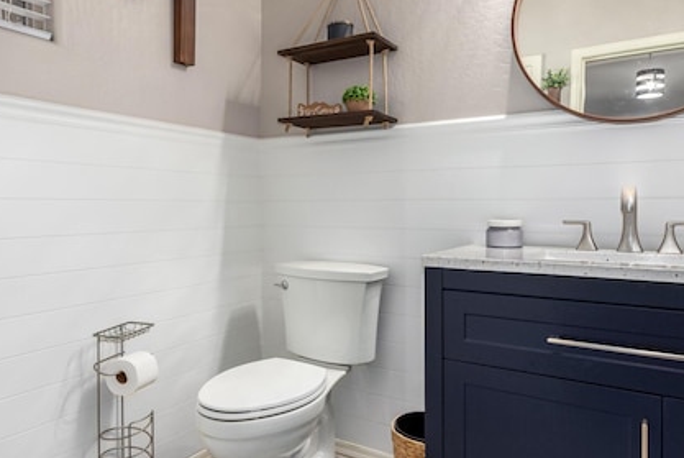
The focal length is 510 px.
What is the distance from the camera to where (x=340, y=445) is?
2.18 meters

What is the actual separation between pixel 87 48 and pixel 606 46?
5.47ft

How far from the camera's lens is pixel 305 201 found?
2278 millimetres

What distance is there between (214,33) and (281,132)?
1.65 feet

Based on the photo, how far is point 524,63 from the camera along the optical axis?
177 cm

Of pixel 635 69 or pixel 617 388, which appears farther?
pixel 635 69

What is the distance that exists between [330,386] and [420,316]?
45 centimetres

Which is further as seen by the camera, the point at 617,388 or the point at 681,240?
the point at 681,240

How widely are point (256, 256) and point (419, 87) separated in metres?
1.04

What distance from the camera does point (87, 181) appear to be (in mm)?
1626

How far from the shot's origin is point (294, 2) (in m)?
2.28

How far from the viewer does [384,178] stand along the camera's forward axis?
2.07 metres

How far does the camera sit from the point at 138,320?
1.79 meters

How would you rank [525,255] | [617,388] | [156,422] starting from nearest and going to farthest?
1. [617,388]
2. [525,255]
3. [156,422]

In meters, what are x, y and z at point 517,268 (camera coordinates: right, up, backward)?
(0.45, -0.10, -1.33)

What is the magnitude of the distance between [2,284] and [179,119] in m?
0.88

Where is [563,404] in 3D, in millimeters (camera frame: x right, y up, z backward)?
(548, -437, -1291)

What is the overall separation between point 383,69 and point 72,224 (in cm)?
129

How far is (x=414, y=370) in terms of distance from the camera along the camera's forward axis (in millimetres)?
2013

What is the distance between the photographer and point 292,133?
229 centimetres

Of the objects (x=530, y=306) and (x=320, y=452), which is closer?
(x=530, y=306)

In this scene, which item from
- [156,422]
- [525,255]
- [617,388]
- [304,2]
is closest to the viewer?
[617,388]

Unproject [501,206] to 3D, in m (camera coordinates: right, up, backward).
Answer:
(0.56, 0.08, -1.84)
